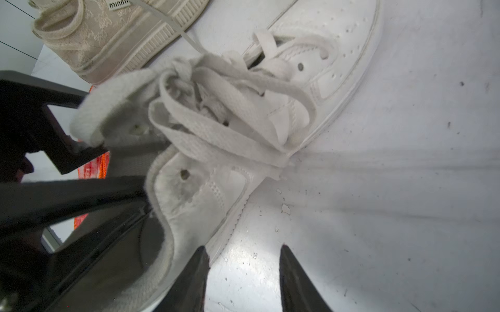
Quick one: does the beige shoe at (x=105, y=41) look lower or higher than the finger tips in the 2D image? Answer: higher
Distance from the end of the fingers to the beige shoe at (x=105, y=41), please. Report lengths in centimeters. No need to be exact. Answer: 28
